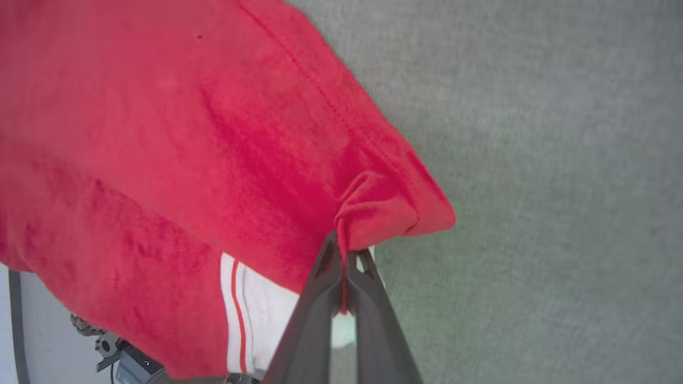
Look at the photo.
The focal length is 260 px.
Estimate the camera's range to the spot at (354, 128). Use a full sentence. From the lens, the spot at (354, 128) is about 0.113 m away.
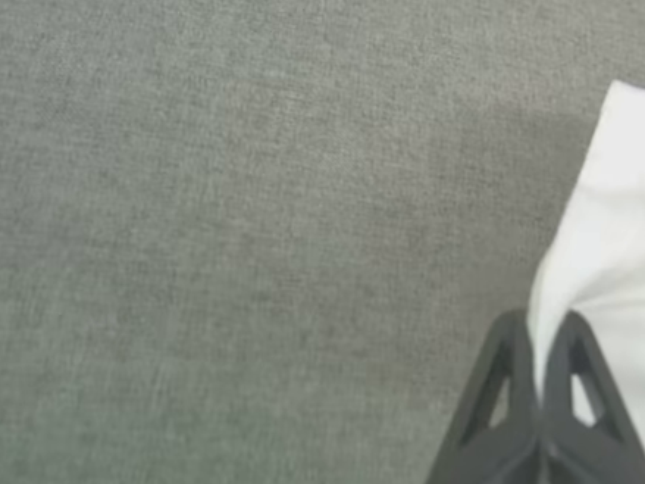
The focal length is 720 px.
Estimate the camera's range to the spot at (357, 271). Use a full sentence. From the lens, the spot at (357, 271) is about 0.192 m away.
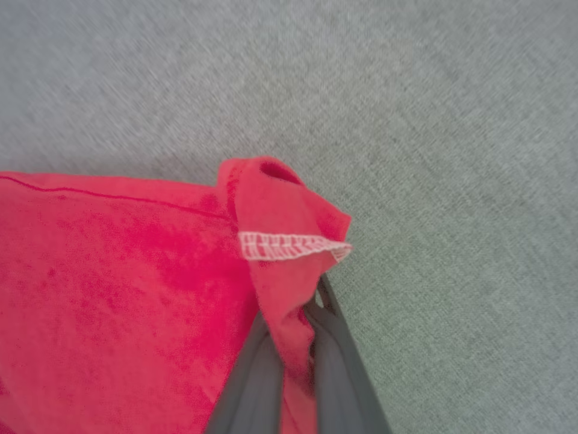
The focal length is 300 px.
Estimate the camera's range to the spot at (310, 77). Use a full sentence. From the lens, the spot at (310, 77) is about 0.119 m away.
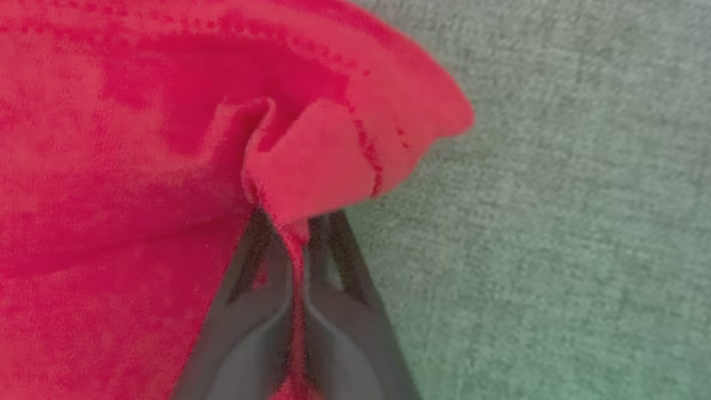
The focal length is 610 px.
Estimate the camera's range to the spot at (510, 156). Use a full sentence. From the lens, the spot at (510, 156) is about 0.113 m away.
